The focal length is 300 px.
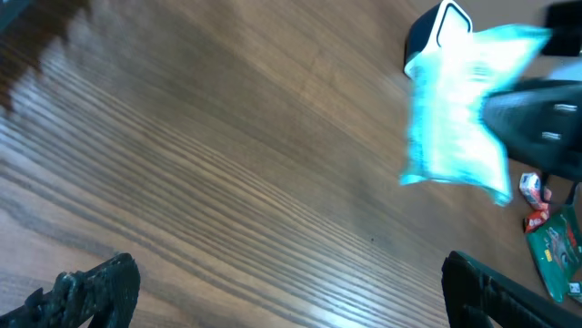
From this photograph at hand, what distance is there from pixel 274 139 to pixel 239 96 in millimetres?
63

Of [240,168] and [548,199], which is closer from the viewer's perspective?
[240,168]

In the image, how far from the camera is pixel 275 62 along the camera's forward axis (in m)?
0.373

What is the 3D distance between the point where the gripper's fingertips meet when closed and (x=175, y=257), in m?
0.196

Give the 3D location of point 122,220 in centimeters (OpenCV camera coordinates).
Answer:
(-14.0, 4.6, 24.3)

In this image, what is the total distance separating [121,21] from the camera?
11.17 inches

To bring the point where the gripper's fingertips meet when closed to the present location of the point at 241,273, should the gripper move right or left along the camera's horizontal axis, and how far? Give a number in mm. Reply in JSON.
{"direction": "left", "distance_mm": 48}

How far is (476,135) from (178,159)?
0.814ft

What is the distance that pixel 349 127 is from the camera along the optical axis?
414mm

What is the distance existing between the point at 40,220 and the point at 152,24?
20.8 cm

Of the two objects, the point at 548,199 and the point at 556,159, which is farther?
the point at 548,199

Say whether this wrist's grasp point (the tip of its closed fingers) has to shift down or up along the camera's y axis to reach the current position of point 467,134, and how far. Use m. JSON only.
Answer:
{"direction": "up", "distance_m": 0.055}

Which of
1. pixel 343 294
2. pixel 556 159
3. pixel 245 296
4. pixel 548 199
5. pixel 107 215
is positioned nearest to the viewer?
pixel 556 159

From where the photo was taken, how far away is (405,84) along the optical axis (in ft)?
1.701

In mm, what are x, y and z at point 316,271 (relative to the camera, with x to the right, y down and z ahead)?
(28, 119, 328)

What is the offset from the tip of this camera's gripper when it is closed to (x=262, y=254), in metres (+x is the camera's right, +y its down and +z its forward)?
(-0.029, 0.057, 0.204)

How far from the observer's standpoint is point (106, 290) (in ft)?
0.253

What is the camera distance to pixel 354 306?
1.124ft

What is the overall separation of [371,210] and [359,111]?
14.5cm

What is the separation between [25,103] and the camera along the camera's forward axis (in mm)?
228

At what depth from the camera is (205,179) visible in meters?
0.288

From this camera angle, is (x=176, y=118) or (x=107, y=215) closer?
(x=107, y=215)

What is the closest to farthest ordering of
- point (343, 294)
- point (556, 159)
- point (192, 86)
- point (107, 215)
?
point (556, 159) < point (107, 215) < point (192, 86) < point (343, 294)

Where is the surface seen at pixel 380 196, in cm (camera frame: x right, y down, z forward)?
(12.4, 4.4, 41.3)

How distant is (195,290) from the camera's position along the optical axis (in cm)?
25.8

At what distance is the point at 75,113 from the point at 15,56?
60 millimetres

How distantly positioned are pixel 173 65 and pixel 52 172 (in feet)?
0.479
